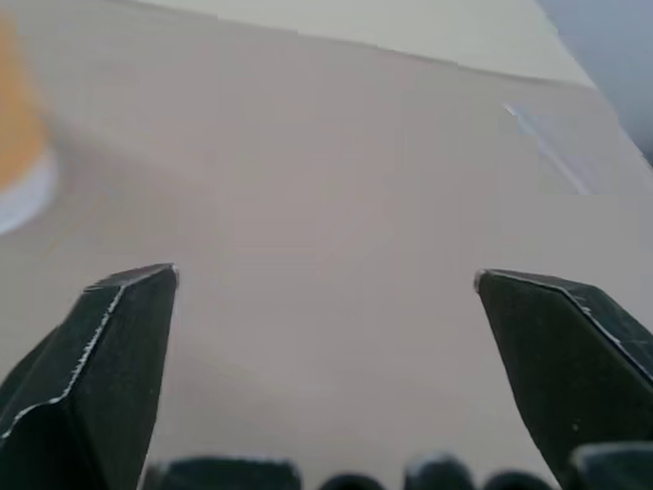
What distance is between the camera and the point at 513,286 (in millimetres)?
92

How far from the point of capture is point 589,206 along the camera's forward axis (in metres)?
0.332

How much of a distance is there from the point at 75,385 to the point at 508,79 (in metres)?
0.431

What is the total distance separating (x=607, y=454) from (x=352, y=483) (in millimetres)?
28

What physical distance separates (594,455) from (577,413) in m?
0.019

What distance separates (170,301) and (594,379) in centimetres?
7.3

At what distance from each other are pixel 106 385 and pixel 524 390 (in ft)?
0.227

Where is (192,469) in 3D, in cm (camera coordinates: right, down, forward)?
(-1.4, 2.4, 5.1)

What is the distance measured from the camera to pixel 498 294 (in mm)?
97

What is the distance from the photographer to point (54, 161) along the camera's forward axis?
0.648 ft

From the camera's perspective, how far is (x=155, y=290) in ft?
0.282

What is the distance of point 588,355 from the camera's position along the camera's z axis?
0.236 ft

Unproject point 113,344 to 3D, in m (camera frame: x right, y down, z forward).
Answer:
(-0.029, 0.014, 0.066)

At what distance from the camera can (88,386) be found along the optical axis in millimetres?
58

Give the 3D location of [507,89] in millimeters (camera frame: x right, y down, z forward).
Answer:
(143, -124, 404)

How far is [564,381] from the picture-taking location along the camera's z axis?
0.253 ft

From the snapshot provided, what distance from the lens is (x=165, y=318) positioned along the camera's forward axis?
0.304 ft
